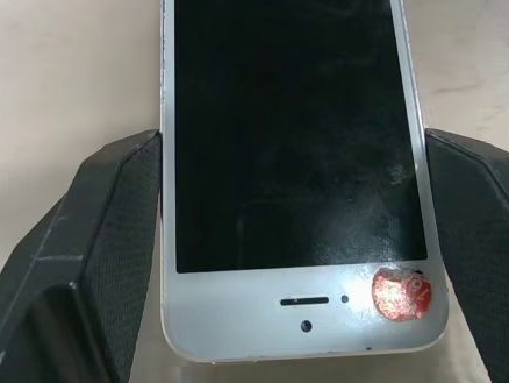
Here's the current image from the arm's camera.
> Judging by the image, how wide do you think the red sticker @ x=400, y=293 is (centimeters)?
1.2
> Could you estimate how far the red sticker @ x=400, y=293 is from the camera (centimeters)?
9.0
